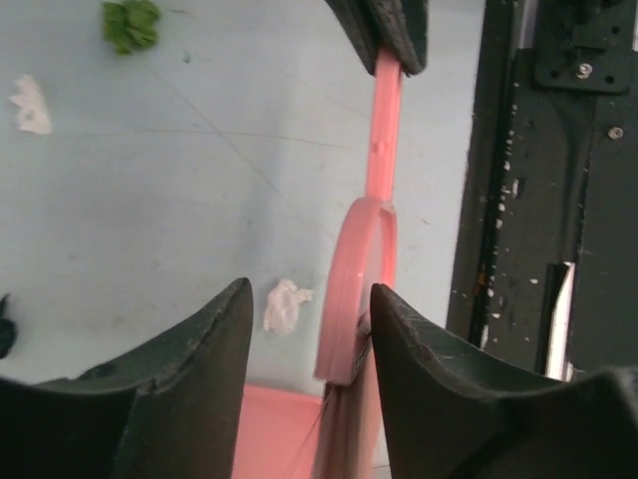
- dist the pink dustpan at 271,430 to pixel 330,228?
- About 16.8 centimetres
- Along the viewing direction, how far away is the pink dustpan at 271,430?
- About 33.6 centimetres
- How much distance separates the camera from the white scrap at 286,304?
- About 34.0 centimetres
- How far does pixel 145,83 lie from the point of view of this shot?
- About 38.5 centimetres
